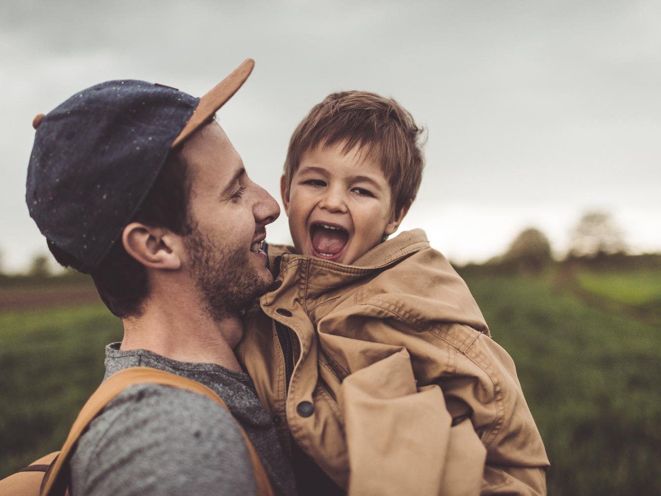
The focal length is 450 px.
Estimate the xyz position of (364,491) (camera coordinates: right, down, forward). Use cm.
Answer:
(10, 74, 136)

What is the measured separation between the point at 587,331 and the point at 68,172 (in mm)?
11858

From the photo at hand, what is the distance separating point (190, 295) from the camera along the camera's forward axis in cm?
178

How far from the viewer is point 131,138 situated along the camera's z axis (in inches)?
62.2

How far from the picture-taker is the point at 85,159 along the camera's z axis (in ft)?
5.09

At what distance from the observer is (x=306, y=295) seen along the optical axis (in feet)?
6.63

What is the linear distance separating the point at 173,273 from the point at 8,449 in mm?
3857

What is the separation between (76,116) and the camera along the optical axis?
1.60 meters

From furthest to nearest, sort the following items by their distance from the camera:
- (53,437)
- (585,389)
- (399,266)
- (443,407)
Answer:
(585,389)
(53,437)
(399,266)
(443,407)

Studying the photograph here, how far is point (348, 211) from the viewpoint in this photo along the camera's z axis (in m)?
2.30

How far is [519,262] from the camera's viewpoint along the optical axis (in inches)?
1945

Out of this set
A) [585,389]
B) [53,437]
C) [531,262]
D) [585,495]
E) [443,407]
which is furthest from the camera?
[531,262]

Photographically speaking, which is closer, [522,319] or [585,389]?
[585,389]

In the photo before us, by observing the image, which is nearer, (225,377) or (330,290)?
(225,377)

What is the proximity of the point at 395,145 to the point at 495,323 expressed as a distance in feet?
33.4

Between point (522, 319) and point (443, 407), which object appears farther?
point (522, 319)

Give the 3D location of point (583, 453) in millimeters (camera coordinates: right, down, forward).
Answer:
(2291, 1856, 4114)

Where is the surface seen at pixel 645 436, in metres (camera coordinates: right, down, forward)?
(3.09, 1.85, 4.48)

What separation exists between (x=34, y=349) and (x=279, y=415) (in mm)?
9252

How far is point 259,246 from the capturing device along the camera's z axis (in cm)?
205

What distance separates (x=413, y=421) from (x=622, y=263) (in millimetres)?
53718

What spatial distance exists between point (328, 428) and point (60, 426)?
442 centimetres

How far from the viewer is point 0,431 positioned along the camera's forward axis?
174 inches
